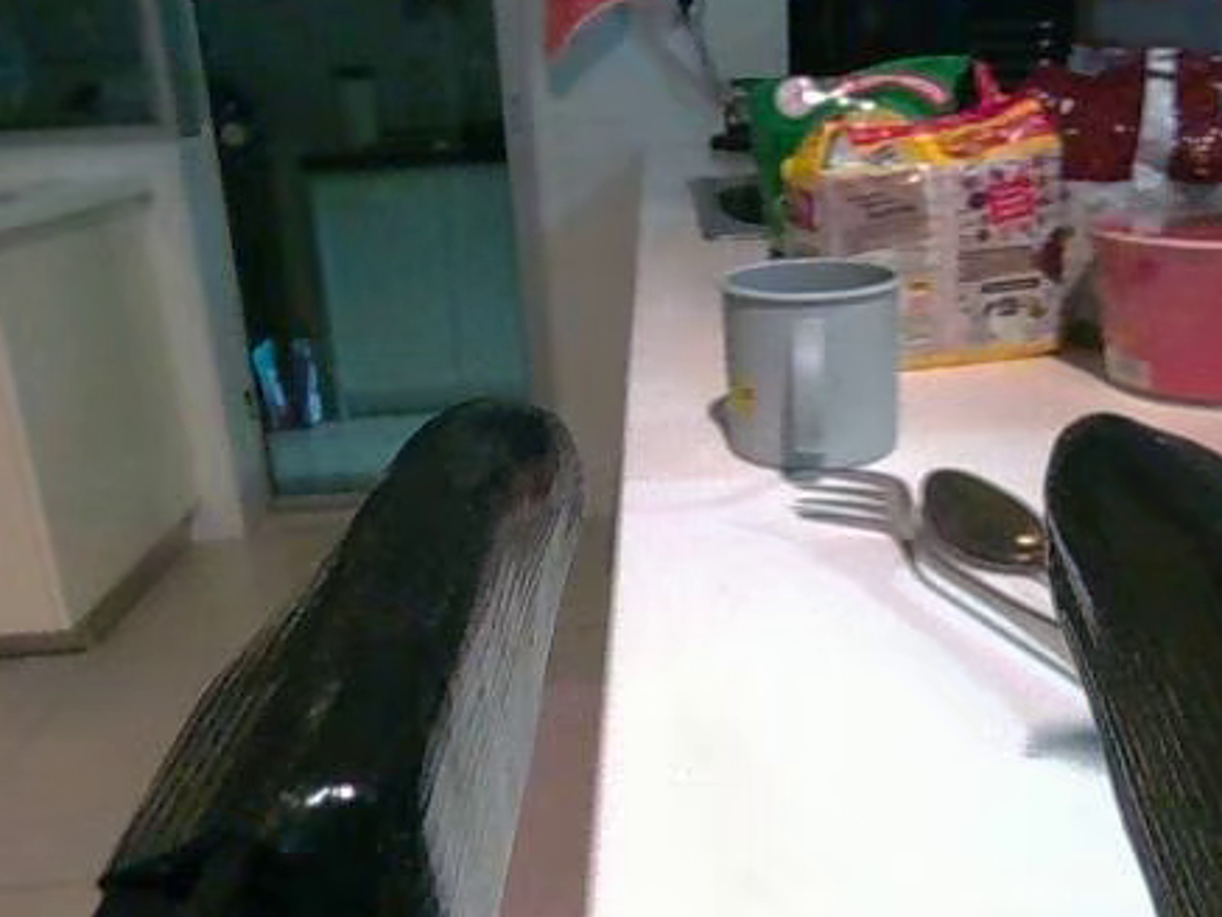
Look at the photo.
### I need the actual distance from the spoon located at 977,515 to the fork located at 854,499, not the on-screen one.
6.0 centimeters.

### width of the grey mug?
7.1 centimeters.

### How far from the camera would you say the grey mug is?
45.5 centimeters.

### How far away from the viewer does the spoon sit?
39.6 centimeters.

